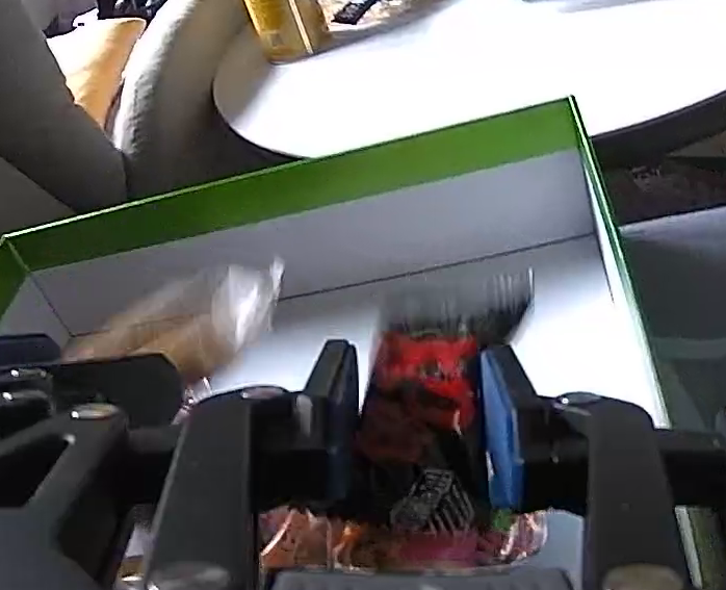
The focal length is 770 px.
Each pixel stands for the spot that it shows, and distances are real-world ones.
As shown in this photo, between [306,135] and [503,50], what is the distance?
20.5 centimetres

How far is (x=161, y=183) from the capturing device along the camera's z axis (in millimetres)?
772

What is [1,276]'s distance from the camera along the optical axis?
1.135 ft

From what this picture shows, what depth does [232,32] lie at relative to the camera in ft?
3.202

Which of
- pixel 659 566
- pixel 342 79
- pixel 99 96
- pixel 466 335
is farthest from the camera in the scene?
pixel 99 96

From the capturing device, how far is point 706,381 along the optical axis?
0.247m

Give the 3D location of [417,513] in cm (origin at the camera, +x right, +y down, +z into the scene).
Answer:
(0.9, 3.7, 12.6)

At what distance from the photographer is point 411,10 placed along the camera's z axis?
856mm

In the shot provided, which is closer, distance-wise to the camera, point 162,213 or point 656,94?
point 162,213

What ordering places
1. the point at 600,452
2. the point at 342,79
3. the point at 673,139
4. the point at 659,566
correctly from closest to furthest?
the point at 659,566 → the point at 600,452 → the point at 673,139 → the point at 342,79

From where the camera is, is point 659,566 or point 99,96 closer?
point 659,566

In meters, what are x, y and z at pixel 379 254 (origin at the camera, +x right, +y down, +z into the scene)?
(0.007, -0.018, 0.338)

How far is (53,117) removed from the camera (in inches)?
24.63

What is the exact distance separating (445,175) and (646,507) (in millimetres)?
250

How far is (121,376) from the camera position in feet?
0.529

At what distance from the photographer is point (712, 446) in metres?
0.085

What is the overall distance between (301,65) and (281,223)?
550 millimetres

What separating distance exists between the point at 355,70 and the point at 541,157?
514 mm

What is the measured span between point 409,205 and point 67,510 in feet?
0.859

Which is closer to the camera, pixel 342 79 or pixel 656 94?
pixel 656 94

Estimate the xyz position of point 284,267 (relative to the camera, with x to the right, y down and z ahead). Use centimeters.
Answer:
(-3.5, -1.2, 34.7)

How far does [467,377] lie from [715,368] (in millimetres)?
159

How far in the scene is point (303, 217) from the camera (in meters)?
0.329
